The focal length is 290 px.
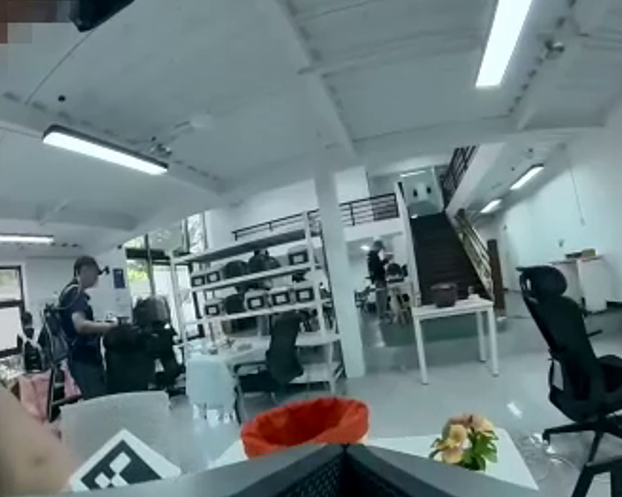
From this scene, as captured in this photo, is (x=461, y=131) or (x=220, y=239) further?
(x=220, y=239)

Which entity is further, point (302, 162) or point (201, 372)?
point (302, 162)

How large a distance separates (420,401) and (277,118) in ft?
10.20

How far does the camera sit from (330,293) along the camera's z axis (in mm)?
3629

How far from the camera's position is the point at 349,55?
6.786ft

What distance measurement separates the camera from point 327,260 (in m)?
3.62

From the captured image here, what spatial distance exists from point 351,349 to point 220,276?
1935mm

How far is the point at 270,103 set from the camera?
2.66 m

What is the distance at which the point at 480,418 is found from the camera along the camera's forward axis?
35.4 centimetres

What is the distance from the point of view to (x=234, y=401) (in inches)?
100.98

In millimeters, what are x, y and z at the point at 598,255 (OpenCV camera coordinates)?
(3862, -91, 2817)

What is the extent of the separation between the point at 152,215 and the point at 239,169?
5.918 ft

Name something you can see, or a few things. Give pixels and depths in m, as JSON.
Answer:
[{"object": "container", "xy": [302, 422], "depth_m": 0.439}]

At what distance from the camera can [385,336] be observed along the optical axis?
4.06 meters

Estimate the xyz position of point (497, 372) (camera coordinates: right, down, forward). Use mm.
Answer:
(1885, 1208, 2340)

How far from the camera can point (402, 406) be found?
220.9cm

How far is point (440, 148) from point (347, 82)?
1524 millimetres

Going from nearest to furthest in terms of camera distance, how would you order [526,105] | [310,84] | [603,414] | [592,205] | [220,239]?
1. [603,414]
2. [310,84]
3. [526,105]
4. [592,205]
5. [220,239]
